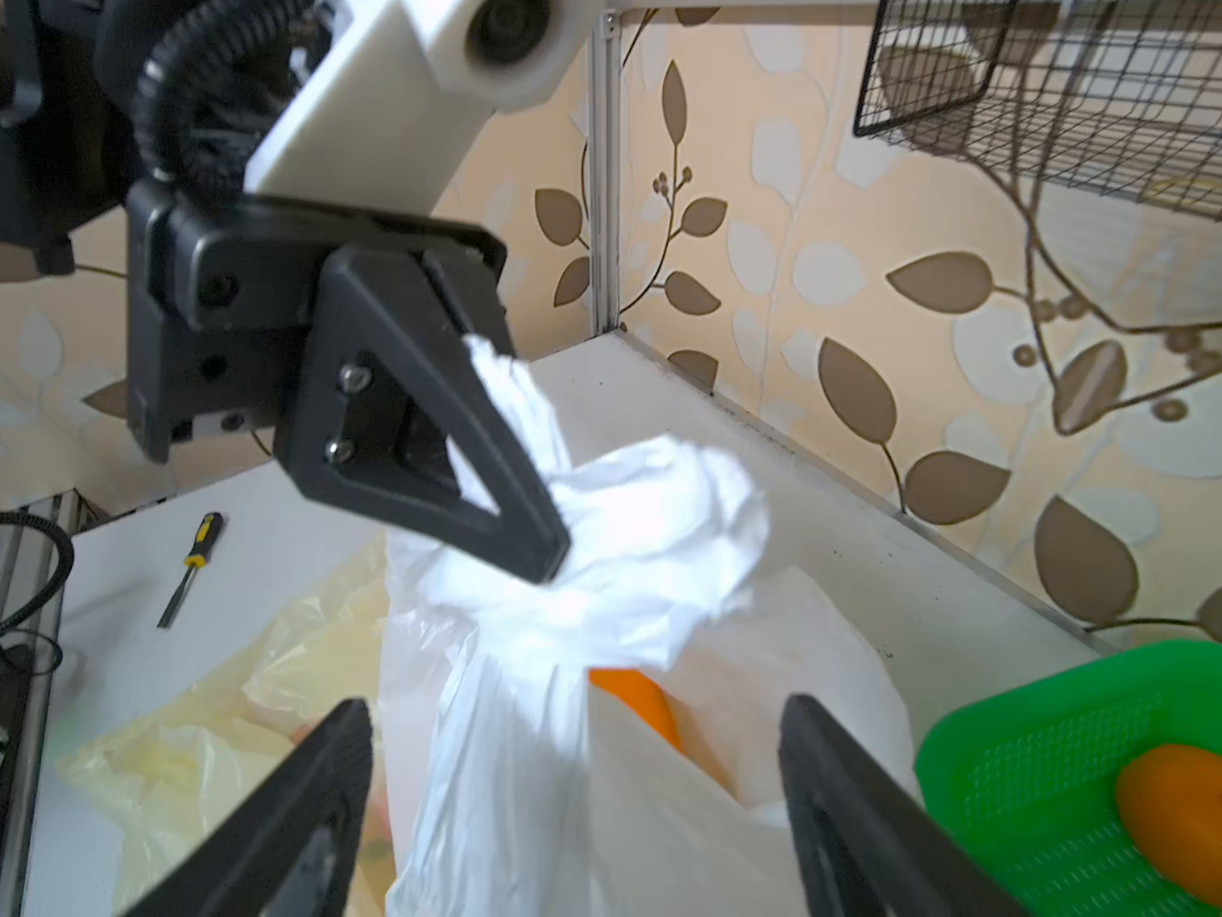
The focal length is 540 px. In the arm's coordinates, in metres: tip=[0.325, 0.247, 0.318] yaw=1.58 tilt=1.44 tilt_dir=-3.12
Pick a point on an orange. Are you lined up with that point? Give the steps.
Orange: at (1208, 821)
Spot straight below the gripper: below the image
Gap right in the image ~ 0.336 m
Gap up in the image ~ 0.084 m
Image right, in the arm's axes = (cos(yaw), sin(yaw)) = (cos(1.58), sin(1.58)) = (-0.009, 1.000)
Image up, in the arm's axes = (-sin(yaw), cos(yaw)) = (-1.000, -0.009)
Move = gap right * image right + gap up * image up = 0.336 * (-0.009, 1.000) + 0.084 * (-1.000, -0.009) = (-0.087, 0.335) m
Goal = tip + move = (0.325, 0.247) + (-0.087, 0.335) = (0.238, 0.582) m
Length of the move = sqrt((-0.087)**2 + 0.335**2) = 0.346 m
Lined up (within 0.02 m)? 0.346 >= 0.02, so no
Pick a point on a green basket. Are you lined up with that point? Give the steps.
Green basket: at (1020, 764)
Spot straight below the gripper: below the image
Gap right in the image ~ 0.252 m
Gap up in the image ~ 0.111 m
Image right, in the arm's axes = (cos(yaw), sin(yaw)) = (cos(1.58), sin(1.58)) = (-0.009, 1.000)
Image up, in the arm's axes = (-sin(yaw), cos(yaw)) = (-1.000, -0.009)
Move = gap right * image right + gap up * image up = 0.252 * (-0.009, 1.000) + 0.111 * (-1.000, -0.009) = (-0.113, 0.251) m
Goal = tip + move = (0.325, 0.247) + (-0.113, 0.251) = (0.212, 0.498) m
Length of the move = sqrt((-0.113)**2 + 0.251**2) = 0.275 m
Lined up (within 0.02 m)? 0.275 >= 0.02, so no
